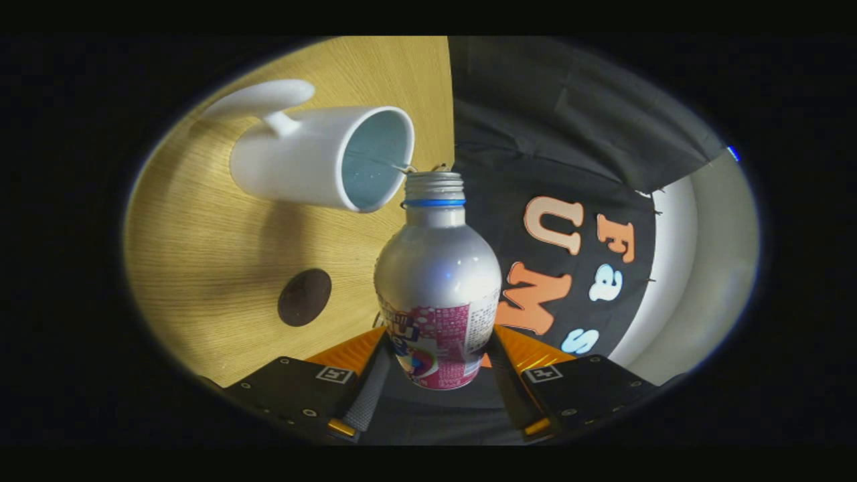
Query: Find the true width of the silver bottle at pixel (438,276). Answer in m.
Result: About 0.061 metres
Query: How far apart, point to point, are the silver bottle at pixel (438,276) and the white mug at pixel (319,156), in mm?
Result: About 74 millimetres
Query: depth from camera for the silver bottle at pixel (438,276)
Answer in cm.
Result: About 8.7 centimetres
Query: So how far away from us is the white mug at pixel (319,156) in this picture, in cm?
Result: About 6.7 centimetres
